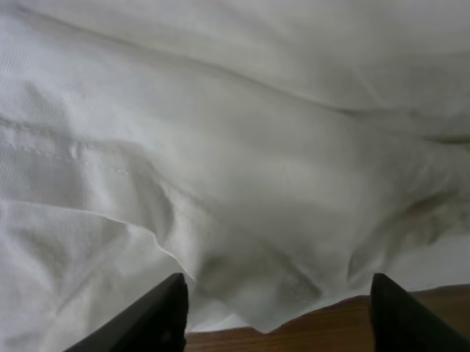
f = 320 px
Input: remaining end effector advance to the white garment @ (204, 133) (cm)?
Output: Approximately 4 cm.
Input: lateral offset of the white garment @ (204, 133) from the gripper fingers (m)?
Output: Left by 0.03 m.
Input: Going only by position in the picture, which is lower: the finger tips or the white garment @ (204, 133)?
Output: The finger tips.
